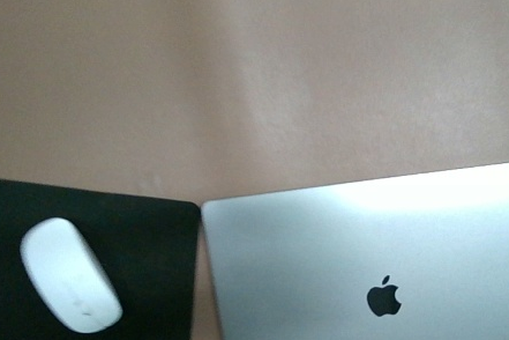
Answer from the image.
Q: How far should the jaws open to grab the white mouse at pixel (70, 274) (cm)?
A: 5.9cm
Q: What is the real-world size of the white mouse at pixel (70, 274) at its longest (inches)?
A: 4.5in
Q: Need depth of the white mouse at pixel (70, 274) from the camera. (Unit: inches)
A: 15.8in
